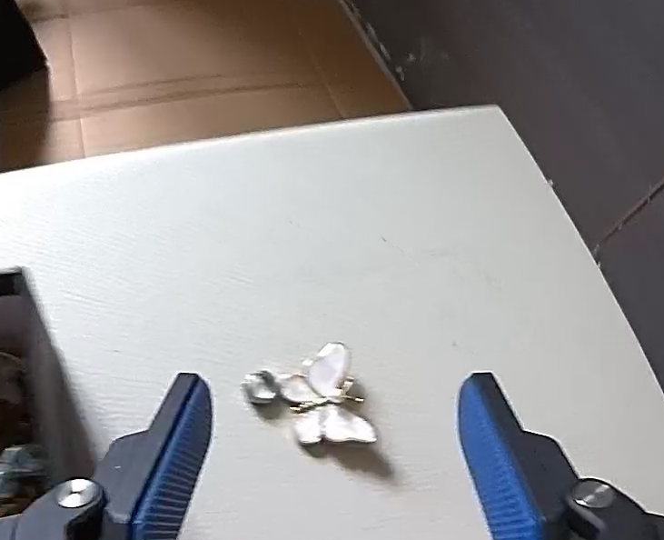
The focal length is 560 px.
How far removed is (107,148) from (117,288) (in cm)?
62.0

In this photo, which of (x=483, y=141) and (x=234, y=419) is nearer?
(x=234, y=419)

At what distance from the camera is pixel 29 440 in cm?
15.8

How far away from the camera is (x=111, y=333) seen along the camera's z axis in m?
0.199

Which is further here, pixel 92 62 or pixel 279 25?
pixel 279 25

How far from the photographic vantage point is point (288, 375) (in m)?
0.209

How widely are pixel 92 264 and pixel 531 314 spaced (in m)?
0.195

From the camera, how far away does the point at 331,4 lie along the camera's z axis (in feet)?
3.445

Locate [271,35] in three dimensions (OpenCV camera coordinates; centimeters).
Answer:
(-11.1, -42.4, 95.2)

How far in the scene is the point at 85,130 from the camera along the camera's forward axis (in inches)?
29.67

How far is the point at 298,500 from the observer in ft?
0.617

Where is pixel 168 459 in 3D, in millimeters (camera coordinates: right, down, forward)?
(-28, 33, 91)

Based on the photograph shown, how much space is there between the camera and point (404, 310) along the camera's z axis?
236mm

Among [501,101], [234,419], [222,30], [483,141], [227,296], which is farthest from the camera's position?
[222,30]

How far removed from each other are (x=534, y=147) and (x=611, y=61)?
178 mm

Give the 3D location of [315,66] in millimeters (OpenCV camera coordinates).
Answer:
(-29, -357, 940)

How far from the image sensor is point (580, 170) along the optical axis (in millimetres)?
657

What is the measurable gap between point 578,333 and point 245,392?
6.29 inches

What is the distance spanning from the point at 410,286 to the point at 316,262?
0.042 metres

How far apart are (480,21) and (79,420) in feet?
2.527

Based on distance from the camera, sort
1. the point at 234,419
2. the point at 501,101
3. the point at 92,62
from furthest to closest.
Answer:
the point at 92,62 > the point at 501,101 > the point at 234,419

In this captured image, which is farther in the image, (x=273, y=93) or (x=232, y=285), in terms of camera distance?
(x=273, y=93)

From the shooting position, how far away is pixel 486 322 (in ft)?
0.800
